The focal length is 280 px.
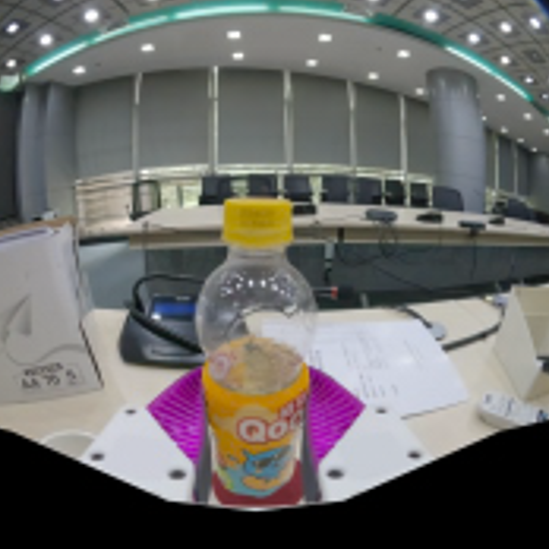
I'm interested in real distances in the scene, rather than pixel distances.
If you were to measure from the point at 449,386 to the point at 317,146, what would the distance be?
17.279 feet

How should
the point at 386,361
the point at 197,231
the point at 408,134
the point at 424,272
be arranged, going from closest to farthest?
the point at 386,361 < the point at 197,231 < the point at 424,272 < the point at 408,134

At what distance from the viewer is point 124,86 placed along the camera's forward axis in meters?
3.528

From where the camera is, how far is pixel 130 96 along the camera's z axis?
364.3 cm

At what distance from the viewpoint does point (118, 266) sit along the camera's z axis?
2.960 meters

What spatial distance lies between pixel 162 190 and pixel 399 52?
15.223 ft

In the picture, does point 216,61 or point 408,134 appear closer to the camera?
point 216,61

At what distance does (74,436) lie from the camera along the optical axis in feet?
0.489

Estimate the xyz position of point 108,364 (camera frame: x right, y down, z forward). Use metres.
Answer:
(-0.252, 0.143, 0.354)

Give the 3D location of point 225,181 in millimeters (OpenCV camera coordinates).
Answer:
(-788, -1520, 4285)

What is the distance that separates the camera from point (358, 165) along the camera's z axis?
516.7 centimetres

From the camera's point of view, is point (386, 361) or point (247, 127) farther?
point (247, 127)

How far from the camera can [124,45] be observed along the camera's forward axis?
7.462 ft

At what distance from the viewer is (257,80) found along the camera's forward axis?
413.1 cm

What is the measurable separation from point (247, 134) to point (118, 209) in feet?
8.964

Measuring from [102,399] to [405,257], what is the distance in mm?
1806

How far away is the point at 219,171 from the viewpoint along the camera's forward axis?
4607 millimetres

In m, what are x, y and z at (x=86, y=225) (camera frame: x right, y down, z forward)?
(-3.509, -0.887, 4.247)

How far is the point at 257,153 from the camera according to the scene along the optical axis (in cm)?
464.7

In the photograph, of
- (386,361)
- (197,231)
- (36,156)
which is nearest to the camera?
(386,361)

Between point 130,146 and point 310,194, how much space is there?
339.2cm

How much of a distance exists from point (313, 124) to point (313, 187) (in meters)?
1.251

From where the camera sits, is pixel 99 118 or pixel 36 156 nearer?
pixel 36 156
